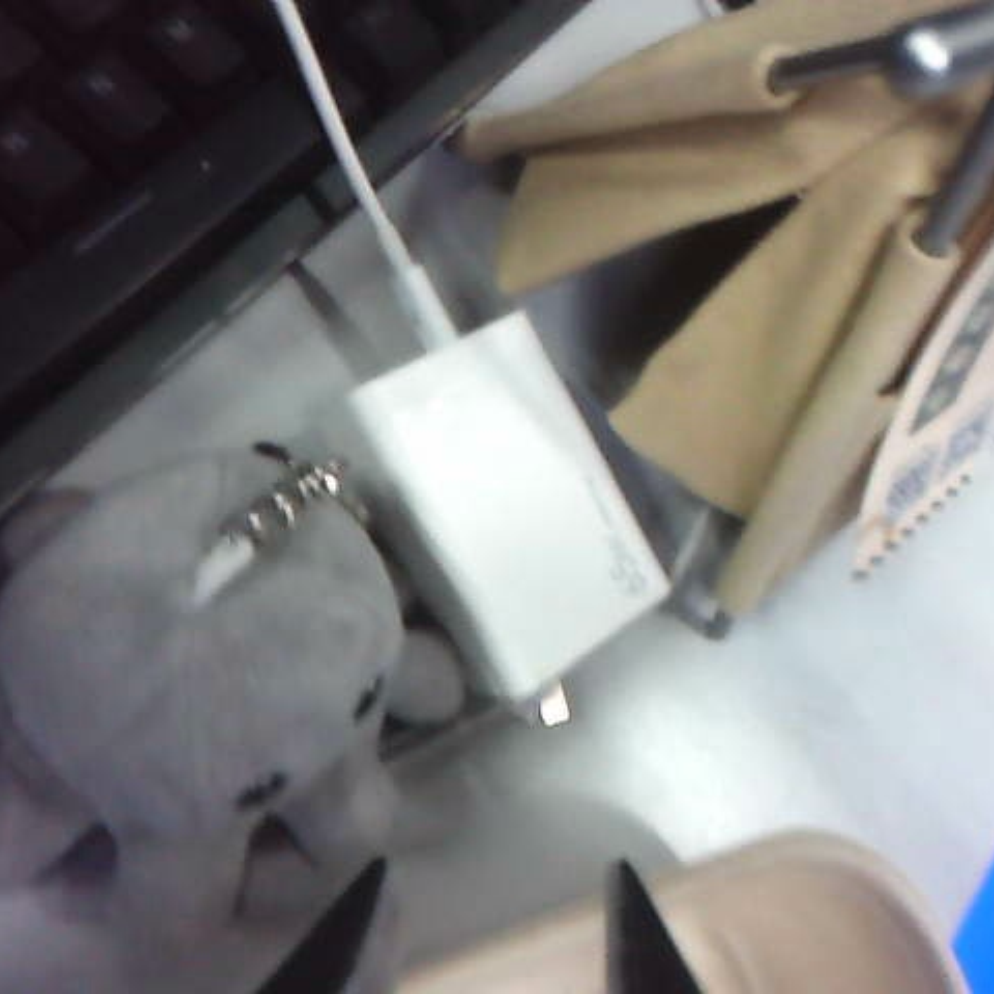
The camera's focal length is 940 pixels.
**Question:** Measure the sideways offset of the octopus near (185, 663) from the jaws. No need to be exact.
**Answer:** 0.05 meters to the left

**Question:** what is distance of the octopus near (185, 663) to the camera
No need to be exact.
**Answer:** 0.13 meters

